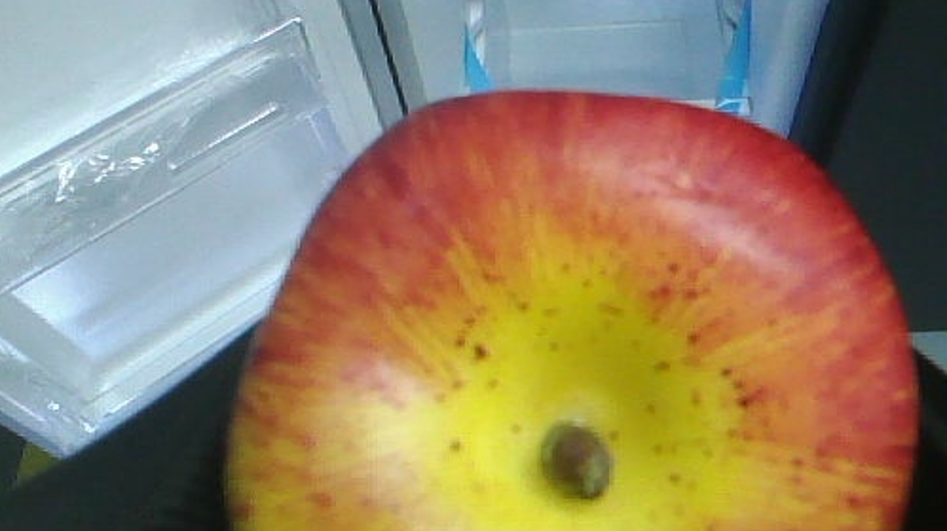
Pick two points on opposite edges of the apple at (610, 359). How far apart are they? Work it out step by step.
True size ≈ 6.2 cm
Opposite edges: (249, 359), (911, 359)
Apparent size = 911 − 249 = 662 px
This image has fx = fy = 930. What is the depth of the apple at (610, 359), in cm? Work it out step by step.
Depth = focal length × true size ÷ apparent size = 930 × 6.2 ÷ 662 = 8.7 cm
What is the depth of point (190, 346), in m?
0.78
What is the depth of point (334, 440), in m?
0.08
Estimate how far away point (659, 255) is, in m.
0.09
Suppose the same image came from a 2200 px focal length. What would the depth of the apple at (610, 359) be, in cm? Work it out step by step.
Depth = focal length × true size ÷ apparent size = 2200 × 6.2 ÷ 662 = 20.6 cm
